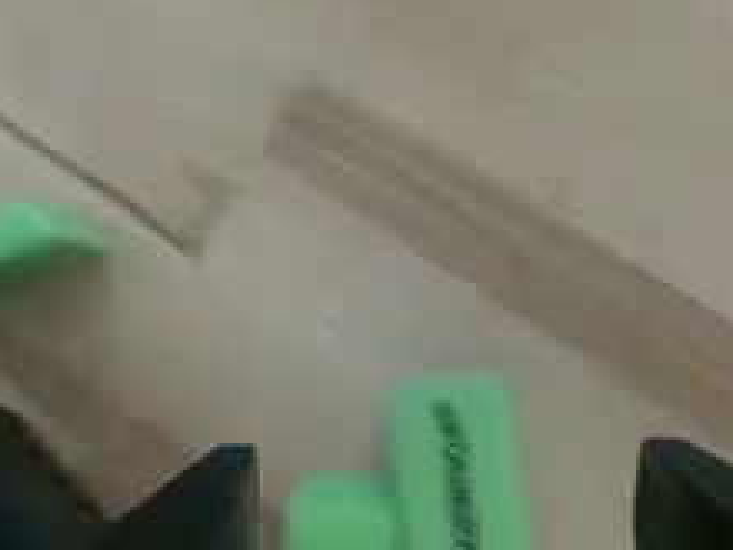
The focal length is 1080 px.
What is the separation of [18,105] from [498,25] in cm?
10.3

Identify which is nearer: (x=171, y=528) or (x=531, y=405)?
(x=171, y=528)

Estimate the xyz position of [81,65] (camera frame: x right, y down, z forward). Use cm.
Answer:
(-6.0, -4.4, 23.1)

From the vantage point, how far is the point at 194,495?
9.2 cm

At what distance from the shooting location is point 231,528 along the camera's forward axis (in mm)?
89

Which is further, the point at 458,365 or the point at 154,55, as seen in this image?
the point at 154,55

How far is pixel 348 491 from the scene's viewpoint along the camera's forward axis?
0.660ft

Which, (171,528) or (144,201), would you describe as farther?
(144,201)

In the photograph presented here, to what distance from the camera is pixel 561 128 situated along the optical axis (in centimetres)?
20.2

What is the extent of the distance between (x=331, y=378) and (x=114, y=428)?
4.7cm

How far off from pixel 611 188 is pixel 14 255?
112 mm

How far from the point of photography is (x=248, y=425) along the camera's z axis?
21.4cm

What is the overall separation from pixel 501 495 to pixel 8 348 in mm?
109

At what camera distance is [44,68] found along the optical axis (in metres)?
0.234

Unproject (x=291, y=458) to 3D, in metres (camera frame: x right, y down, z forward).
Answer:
(-0.015, 0.036, 0.211)

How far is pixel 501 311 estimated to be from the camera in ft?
0.663

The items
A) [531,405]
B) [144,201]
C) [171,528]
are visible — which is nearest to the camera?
[171,528]

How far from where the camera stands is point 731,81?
0.639 ft

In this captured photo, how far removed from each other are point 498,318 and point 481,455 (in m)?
0.027

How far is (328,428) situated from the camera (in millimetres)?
209

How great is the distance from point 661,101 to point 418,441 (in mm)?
75

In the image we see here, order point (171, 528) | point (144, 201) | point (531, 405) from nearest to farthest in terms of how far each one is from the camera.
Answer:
point (171, 528)
point (531, 405)
point (144, 201)

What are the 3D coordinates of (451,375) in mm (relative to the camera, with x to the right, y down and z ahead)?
(16, 19, 204)
